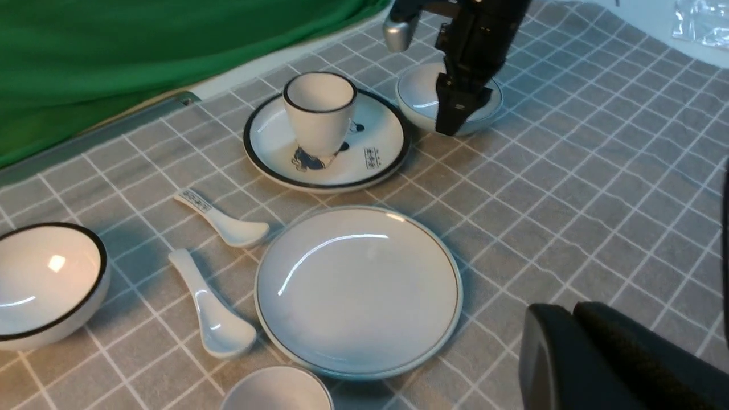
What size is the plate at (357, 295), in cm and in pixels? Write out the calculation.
True size ≈ 18.1 cm
Opposite edges: (254, 293), (462, 293)
Apparent size = 462 - 254 = 208 px
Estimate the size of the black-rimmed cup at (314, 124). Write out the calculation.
True size ≈ 9.1 cm
Opposite edges: (309, 155), (323, 71)
Apparent size = √((323 - 309)² + (155 - 71)²) = 85 px
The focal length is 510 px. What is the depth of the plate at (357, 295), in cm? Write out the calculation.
Distance from the camera = focal length × true size / apparent size = 510 × 18.1 / 208 = 44.4 cm
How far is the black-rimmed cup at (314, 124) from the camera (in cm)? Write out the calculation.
Distance from the camera = focal length × true size / apparent size = 510 × 9.1 / 85 = 54.6 cm
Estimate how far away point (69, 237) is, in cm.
43.7
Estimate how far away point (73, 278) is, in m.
0.436
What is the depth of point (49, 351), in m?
0.416
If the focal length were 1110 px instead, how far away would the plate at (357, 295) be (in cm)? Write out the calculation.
Distance from the camera = focal length × true size / apparent size = 1110 × 18.1 / 208 = 96.6 cm
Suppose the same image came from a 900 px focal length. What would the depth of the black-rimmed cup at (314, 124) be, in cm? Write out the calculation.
Distance from the camera = focal length × true size / apparent size = 900 × 9.1 / 85 = 96.4 cm
